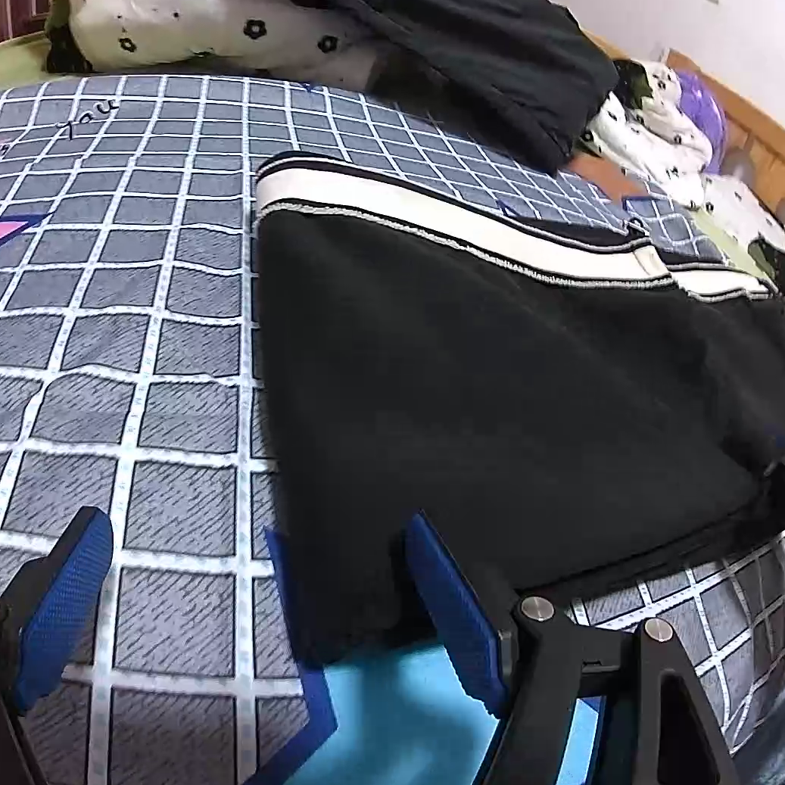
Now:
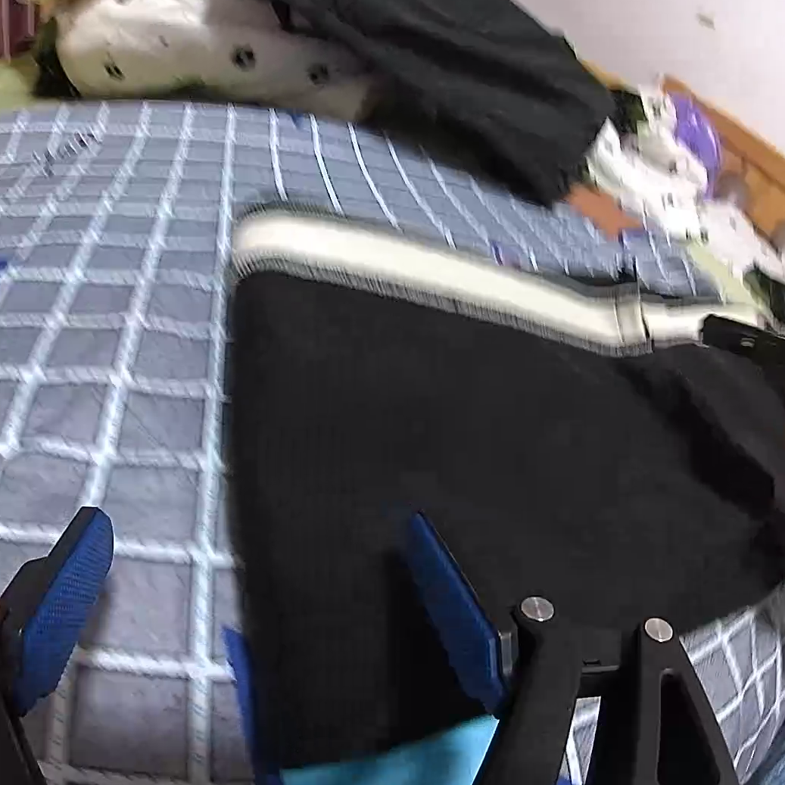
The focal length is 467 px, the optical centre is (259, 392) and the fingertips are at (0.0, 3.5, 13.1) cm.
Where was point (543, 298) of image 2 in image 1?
[550, 248]
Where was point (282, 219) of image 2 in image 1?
[300, 166]
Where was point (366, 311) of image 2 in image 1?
[383, 252]
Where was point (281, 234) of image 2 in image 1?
[299, 178]
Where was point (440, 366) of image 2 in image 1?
[454, 298]
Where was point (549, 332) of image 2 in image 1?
[555, 278]
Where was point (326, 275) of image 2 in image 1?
[344, 216]
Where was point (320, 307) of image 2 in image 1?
[339, 245]
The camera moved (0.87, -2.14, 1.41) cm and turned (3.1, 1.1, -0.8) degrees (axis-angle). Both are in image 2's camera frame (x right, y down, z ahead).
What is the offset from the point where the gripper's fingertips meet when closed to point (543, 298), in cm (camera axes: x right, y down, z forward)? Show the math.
In image 1: (550, 248)
Lens distortion: too large to triangulate
Depth ≈ 25.0 cm
Right of the camera ≈ 17.9 cm
Down from the camera ≈ -5.9 cm
Offset = (right, down, depth) - fingertips = (17.9, -5.9, 25.0) - (0.0, 3.5, 13.1) = (17.9, -9.4, 11.9) cm
Would the fingertips close on that exact spot? no
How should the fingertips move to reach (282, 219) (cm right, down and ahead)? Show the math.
In image 1: (300, 166)
Lens distortion: too large to triangulate
Depth ≈ 22.8 cm
Right of the camera ≈ 1.2 cm
Down from the camera ≈ -8.8 cm
Offset = (right, down, depth) - fingertips = (1.2, -8.8, 22.8) - (0.0, 3.5, 13.1) = (1.2, -12.3, 9.7) cm
Would the fingertips close on that exact spot? no
